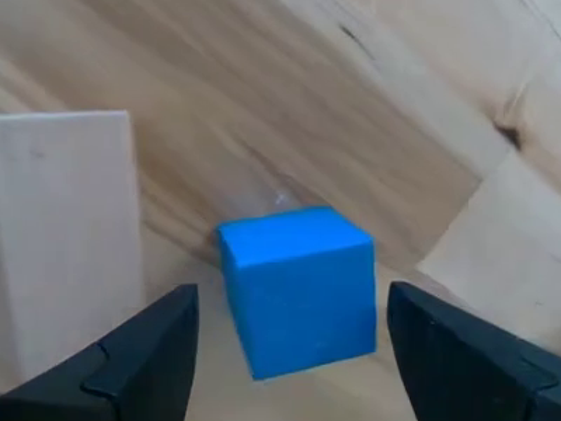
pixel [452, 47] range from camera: 13.1 cm.
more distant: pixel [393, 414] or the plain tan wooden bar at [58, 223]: Pixel [393, 414].
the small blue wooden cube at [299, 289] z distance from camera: 10.0 cm.
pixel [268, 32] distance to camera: 11.9 cm.
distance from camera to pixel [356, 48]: 12.5 cm.
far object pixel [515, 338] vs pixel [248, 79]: Pixel [248, 79].
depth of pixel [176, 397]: 8.3 cm.
